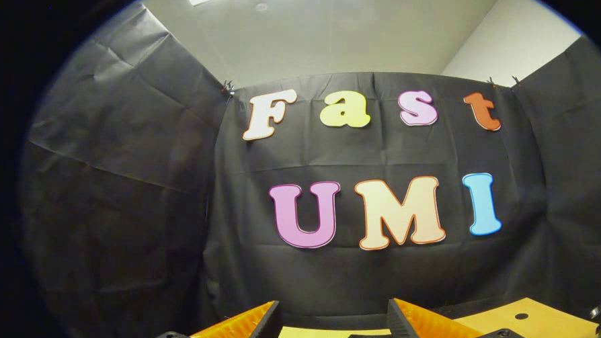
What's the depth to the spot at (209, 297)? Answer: From the viewpoint of this photo, the spot at (209, 297) is 0.70 meters away.
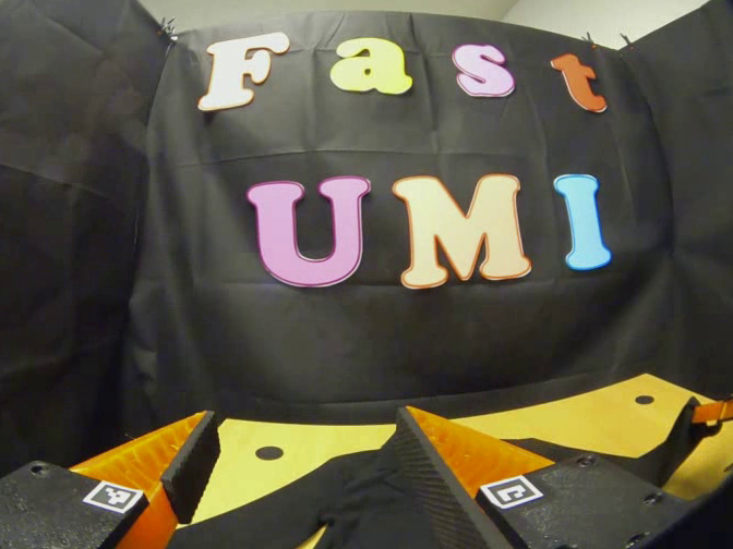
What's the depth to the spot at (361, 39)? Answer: From the viewpoint of this photo, the spot at (361, 39) is 0.79 meters away.
